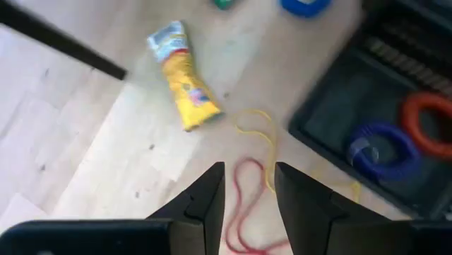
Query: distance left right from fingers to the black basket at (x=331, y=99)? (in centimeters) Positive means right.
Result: +7.9
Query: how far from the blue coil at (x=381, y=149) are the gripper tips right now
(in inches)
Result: 5.6
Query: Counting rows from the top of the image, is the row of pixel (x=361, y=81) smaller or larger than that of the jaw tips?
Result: smaller
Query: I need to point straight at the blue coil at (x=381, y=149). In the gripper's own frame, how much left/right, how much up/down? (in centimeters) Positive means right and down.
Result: (+11.7, +2.5)
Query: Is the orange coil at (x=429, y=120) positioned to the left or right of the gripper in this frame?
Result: right
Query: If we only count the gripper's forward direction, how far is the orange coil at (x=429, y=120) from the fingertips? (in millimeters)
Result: 80
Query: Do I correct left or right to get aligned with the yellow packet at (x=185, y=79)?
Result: left
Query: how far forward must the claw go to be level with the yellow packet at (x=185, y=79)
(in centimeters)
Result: 9.0
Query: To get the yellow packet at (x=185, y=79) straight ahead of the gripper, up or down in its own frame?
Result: up
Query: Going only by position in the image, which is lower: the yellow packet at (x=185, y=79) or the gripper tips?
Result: the gripper tips
